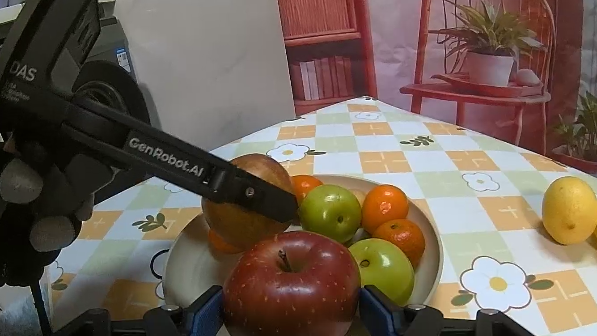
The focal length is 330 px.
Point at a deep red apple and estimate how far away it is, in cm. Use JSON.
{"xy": [292, 290], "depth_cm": 11.4}
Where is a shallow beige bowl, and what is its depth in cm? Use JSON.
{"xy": [192, 270], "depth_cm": 24.4}
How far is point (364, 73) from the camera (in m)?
0.76
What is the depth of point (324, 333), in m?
0.12
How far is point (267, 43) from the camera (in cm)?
101.6
